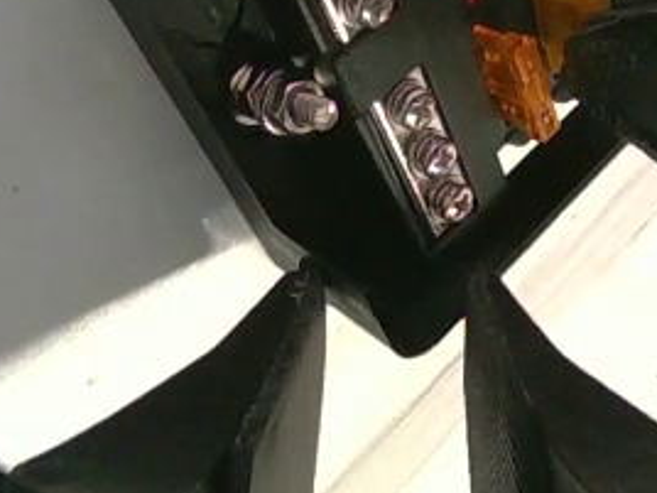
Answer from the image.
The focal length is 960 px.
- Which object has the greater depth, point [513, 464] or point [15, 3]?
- point [15, 3]
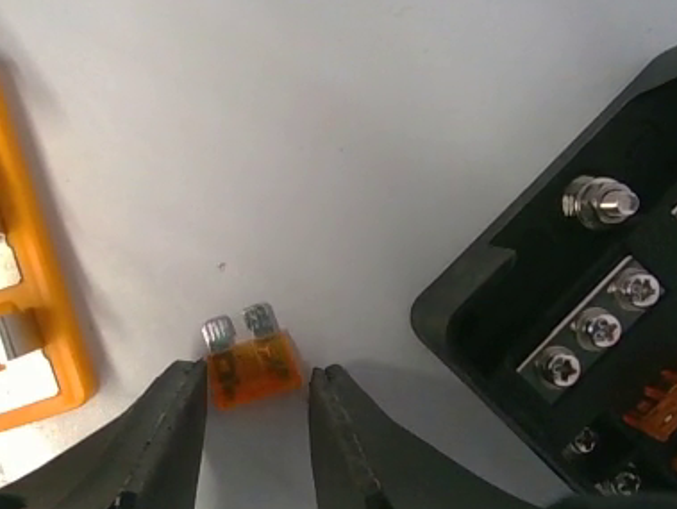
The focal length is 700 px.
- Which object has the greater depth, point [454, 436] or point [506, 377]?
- point [454, 436]
